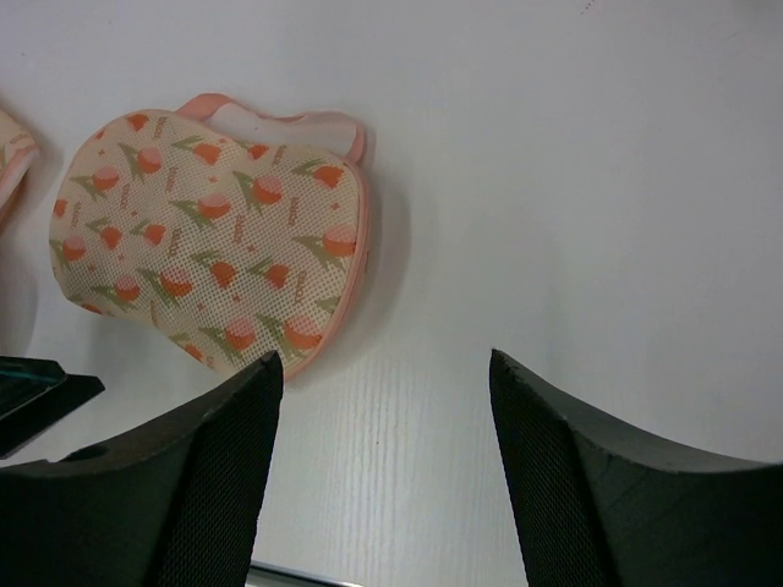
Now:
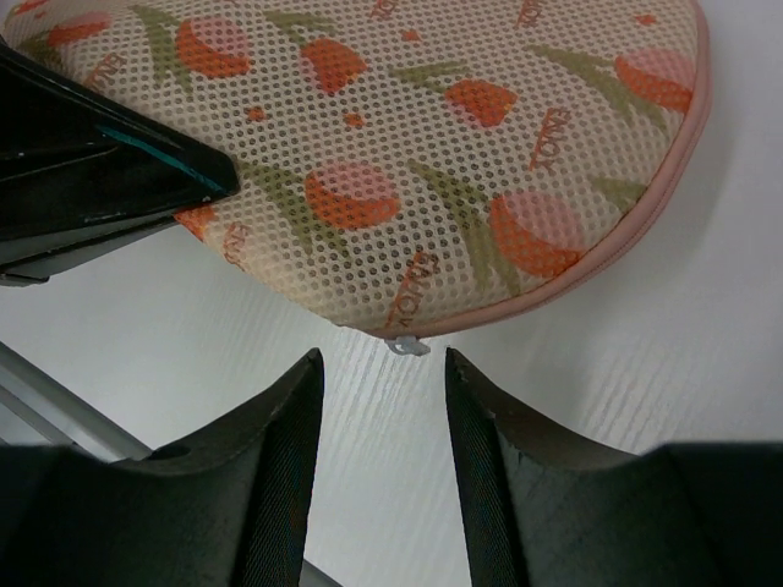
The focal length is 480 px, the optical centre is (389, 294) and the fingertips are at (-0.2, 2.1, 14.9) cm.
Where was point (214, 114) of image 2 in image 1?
[189, 311]
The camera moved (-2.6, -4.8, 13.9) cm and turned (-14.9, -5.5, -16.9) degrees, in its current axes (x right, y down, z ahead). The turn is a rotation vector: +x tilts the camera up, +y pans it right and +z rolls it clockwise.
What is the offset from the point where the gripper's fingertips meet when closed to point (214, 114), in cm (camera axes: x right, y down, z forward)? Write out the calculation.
In image 1: (189, 311)
Lens distortion: small
With the camera's turn undone = (189, 311) rotated by (14.9, 5.5, 16.9) degrees = (256, 134)
Disparity in x = 256 - 214 = 42 px
Pixels from centre = 256 - 389 = -133 px
Depth = (focal length * move right - pixels from centre * move ahead) / disparity = (480 * (-2.6) - (-133) * 13.9) / 42 = (-1248 - (-1848.7)) / 42 = 600.7 / 42 = 14.3 cm
Right of the camera = (x - centre x) * depth / focal length = (214 - 389) * 14.3 / 480 = -5.2 cm
Down from the camera = (y - centre y) * depth / focal length = (114 - 294) * 14.3 / 480 = -5.4 cm
Offset = (right, down, depth) - fingertips = (-5.2, -5.4, 14.3) - (-0.2, 2.1, 14.9) = (-5.0, -7.5, -0.6) cm
Between the fingers? no
